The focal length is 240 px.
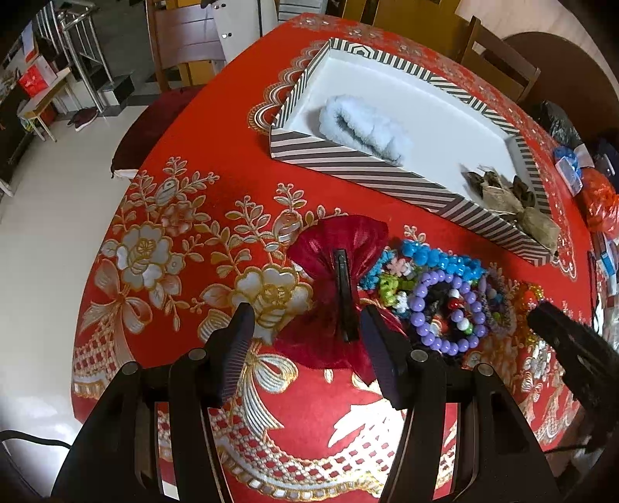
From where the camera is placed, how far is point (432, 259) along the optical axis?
145 millimetres

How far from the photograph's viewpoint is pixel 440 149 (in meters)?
0.210

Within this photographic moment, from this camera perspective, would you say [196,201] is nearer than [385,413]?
No

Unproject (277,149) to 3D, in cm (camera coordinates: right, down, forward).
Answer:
(-2.1, -7.7, 16.6)

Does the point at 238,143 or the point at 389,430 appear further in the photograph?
the point at 238,143

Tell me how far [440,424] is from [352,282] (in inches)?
3.85

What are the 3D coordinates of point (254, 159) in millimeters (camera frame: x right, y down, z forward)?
(-42, -74, 178)

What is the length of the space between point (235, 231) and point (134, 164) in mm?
605

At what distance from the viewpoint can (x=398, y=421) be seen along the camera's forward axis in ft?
0.418

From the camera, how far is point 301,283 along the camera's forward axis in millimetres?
151

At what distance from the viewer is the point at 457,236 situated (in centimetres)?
18.0

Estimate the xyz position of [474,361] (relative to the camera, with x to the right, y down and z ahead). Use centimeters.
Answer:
(13.8, 9.0, 14.6)

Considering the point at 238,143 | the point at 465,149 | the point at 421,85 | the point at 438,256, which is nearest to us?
the point at 438,256

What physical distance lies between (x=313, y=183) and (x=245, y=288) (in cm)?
9.2

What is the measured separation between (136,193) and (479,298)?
0.955 feet

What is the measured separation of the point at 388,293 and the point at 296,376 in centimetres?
7.6

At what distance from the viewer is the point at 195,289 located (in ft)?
0.464

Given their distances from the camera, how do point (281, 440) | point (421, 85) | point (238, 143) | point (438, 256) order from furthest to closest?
point (421, 85) → point (238, 143) → point (438, 256) → point (281, 440)

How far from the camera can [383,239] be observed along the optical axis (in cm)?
14.9

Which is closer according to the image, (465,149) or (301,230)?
(301,230)

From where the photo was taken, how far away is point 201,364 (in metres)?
0.069

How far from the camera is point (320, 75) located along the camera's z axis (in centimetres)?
22.5

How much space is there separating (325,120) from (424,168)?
0.337 ft
